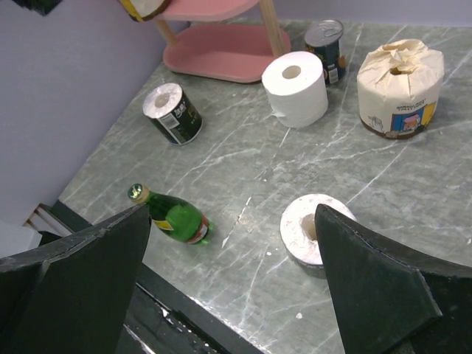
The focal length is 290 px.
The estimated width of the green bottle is 6 centimeters.
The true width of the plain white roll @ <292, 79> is 11 centimeters.
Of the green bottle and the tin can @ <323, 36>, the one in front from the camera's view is the green bottle.
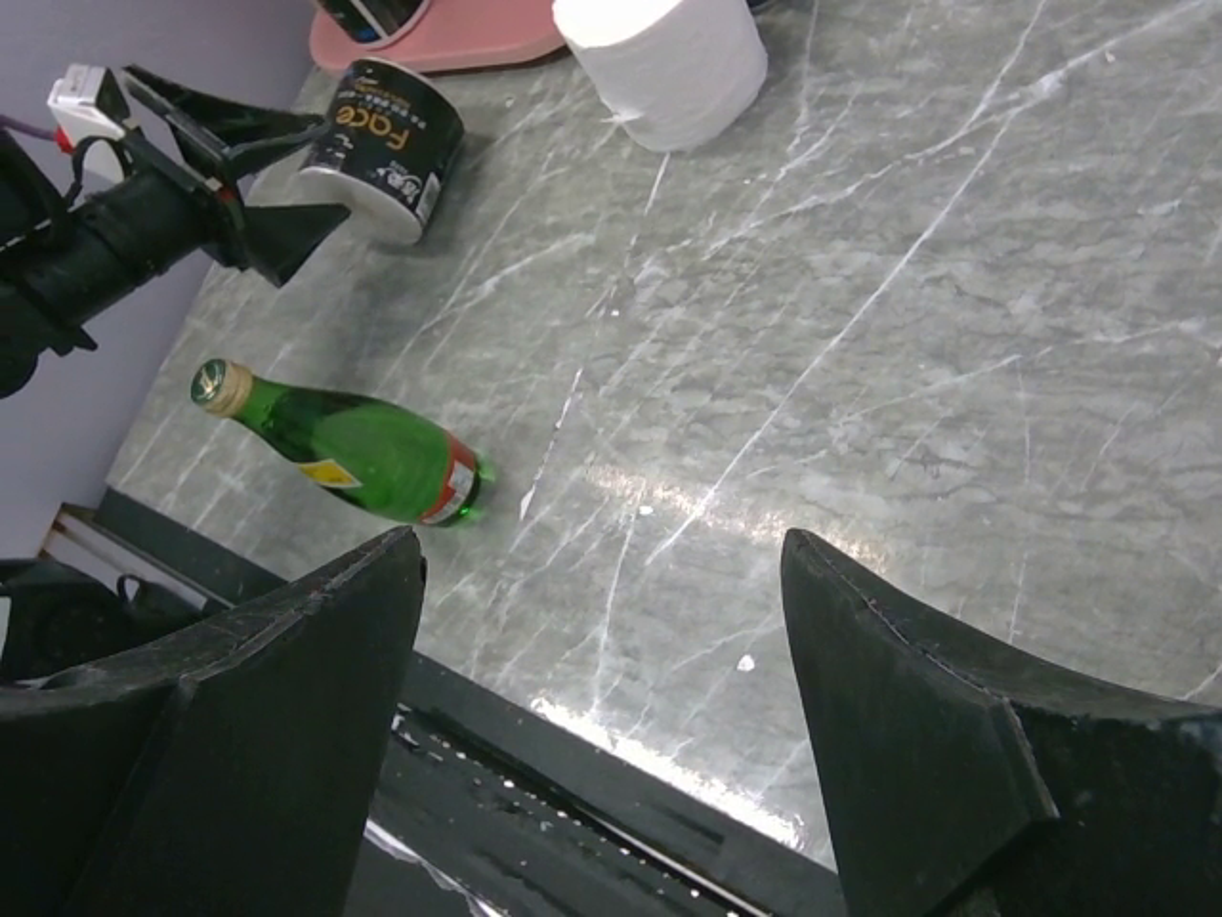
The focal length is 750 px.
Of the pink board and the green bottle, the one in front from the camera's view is the green bottle.
